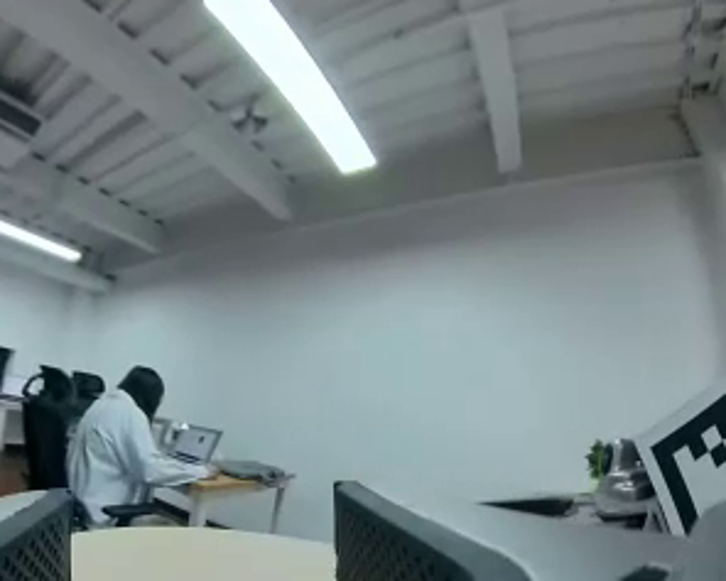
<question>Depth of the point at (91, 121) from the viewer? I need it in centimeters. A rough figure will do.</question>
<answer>213</answer>
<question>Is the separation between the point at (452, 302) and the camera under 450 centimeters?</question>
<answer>Yes.</answer>
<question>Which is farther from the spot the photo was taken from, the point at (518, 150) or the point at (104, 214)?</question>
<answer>point at (104, 214)</answer>
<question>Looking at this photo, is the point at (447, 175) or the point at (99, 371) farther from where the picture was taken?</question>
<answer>point at (99, 371)</answer>
